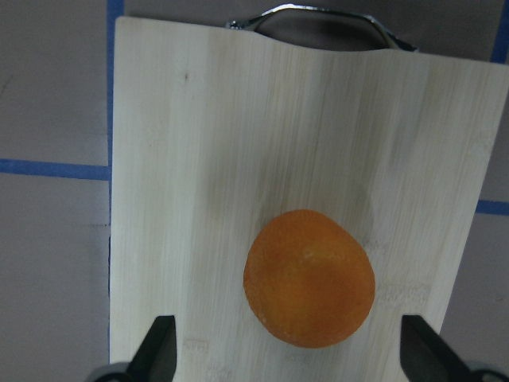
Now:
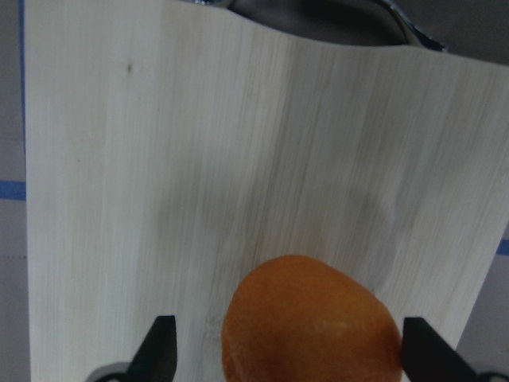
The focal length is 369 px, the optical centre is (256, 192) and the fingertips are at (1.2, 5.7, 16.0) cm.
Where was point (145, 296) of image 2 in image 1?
[198, 249]
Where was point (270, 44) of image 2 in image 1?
[285, 54]
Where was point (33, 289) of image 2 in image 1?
[113, 247]
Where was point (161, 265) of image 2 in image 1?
[209, 224]
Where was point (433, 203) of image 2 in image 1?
[419, 168]
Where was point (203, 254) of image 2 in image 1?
[241, 214]
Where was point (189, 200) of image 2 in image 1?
[230, 173]
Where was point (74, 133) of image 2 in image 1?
[147, 125]
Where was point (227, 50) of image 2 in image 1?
[255, 60]
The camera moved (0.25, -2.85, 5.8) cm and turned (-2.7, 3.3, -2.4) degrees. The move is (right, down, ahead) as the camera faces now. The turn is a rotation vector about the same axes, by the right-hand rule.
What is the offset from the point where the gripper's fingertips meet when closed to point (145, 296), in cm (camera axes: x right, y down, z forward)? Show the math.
Same point in image 1: (198, 249)
Lens distortion: small
With the camera's turn undone = (198, 249) rotated by (2.7, -3.3, 2.4) degrees = (174, 229)
Disparity in y = 229 - 296 = -67 px
Pixels from centre = 229 - 192 = 37 px
Depth = (focal length * move down - pixels from centre * move ahead) / disparity = (369 * (-2.85) - 37 * 5.8) / (-67) = (-1051.65 - 214.6) / (-67) = -1266.25 / (-67) = 18.9 cm
Right of the camera = (x - centre x) * depth / focal length = (145 - 256) * 18.9 / 369 = -5.7 cm
Down from the camera = (y - centre y) * depth / focal length = (296 - 192) * 18.9 / 369 = 5.3 cm
From the fingertips = (right, down, depth) - fingertips = (-5.7, 5.3, 18.9) - (1.2, 5.7, 16.0) = (-6.9, -0.4, 2.9) cm
Would the fingertips close on that exact spot? no
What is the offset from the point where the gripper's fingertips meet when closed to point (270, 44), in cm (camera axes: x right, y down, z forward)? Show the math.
Same point in image 1: (285, 54)
Lens distortion: small
With the camera's turn undone = (285, 54) rotated by (2.7, -3.3, 2.4) degrees = (270, 35)
Disparity in y = 35 - 44 = -9 px, too small to triangulate
Depth: about 16.0 cm
Right of the camera = (x - centre x) * depth / focal length = (270 - 256) * 16.0 / 369 = 0.6 cm
Down from the camera = (y - centre y) * depth / focal length = (44 - 192) * 16.0 / 369 = -6.4 cm
From the fingertips = (right, down, depth) - fingertips = (0.6, -6.4, 16.0) - (1.2, 5.7, 16.0) = (-0.6, -12.1, 0.0) cm
Would the fingertips close on that exact spot? no
